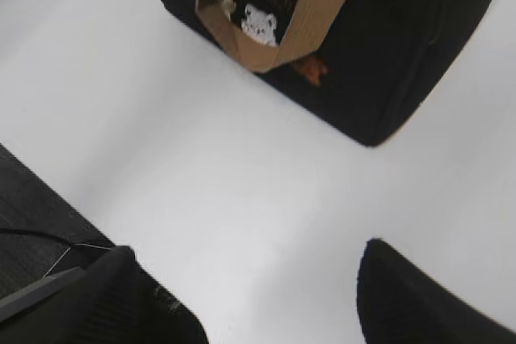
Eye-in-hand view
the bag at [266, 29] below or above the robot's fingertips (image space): above
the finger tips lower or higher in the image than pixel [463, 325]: higher
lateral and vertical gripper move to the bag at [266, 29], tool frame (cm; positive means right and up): (1.9, 4.4)
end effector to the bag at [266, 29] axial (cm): 27.3
